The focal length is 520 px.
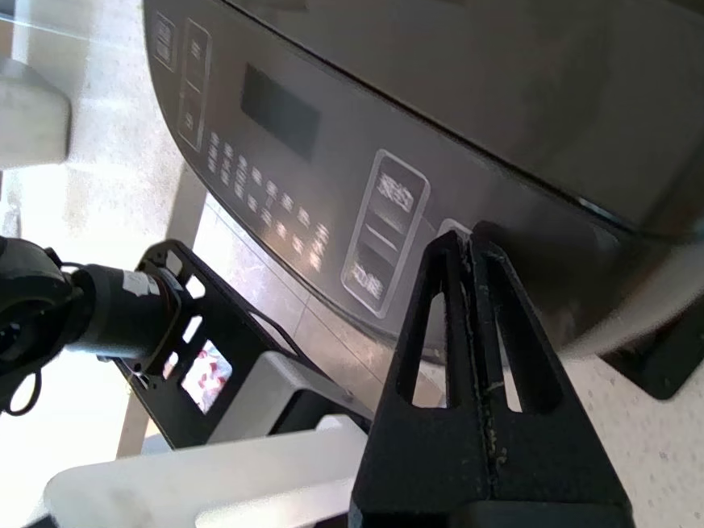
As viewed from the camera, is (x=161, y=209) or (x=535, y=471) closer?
(x=535, y=471)

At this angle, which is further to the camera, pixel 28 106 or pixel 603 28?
pixel 28 106

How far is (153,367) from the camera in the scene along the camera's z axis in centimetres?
54.6

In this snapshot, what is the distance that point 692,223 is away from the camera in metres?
0.094

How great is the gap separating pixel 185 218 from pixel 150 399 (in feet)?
0.660

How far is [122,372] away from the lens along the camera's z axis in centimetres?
57.9

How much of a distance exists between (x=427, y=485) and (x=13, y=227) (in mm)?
1118

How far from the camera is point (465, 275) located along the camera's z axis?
11.0 cm

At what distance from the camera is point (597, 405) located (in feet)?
0.972

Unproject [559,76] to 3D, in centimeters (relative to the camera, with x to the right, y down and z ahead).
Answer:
(4.1, -3.8, 10.0)

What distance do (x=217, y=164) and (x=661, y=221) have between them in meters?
0.159

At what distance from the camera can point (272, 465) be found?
0.308 m

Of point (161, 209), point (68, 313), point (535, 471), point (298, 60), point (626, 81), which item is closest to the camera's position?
point (535, 471)

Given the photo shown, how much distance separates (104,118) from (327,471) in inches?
24.53

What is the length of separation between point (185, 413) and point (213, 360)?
0.204 feet

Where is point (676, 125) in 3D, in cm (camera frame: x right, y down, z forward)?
(5.9, -2.5, 8.8)

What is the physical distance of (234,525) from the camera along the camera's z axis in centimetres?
26.4

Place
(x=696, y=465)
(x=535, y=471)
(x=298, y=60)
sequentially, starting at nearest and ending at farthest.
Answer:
(x=535, y=471) → (x=298, y=60) → (x=696, y=465)

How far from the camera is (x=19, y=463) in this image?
95.4 cm

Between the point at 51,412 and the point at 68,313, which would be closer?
the point at 68,313

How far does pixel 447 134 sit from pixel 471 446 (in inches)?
3.05

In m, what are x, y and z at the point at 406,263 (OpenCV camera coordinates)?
(0.015, 0.000, 0.142)

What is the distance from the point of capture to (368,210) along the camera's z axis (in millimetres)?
148
